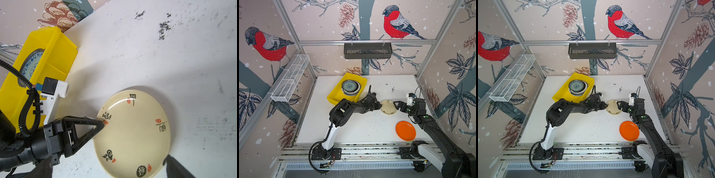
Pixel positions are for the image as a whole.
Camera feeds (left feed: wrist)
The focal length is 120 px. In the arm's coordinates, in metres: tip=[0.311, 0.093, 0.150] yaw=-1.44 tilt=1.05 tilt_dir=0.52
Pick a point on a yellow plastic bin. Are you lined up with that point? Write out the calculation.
Yellow plastic bin: pixel (56, 60)
Going straight down, the gripper lands at: (156, 162)
Offset right in the image ~ -0.244 m
Offset up in the image ~ 0.256 m
Image right, in the arm's axes = (cos(yaw), sin(yaw)) = (cos(-1.44), sin(-1.44)) = (0.130, -0.991)
Image up, in the arm's axes = (-sin(yaw), cos(yaw)) = (0.991, 0.130)
Move = offset right * image right + offset up * image up = -0.244 * (0.130, -0.991) + 0.256 * (0.991, 0.130) = (0.222, 0.275) m
New position = tip + move = (0.311, 0.093) + (0.222, 0.275) = (0.533, 0.368) m
Distance to move = sqrt(0.222**2 + 0.275**2) = 0.353 m
Lined up (within 0.02 m)? 0.353 >= 0.02, so no
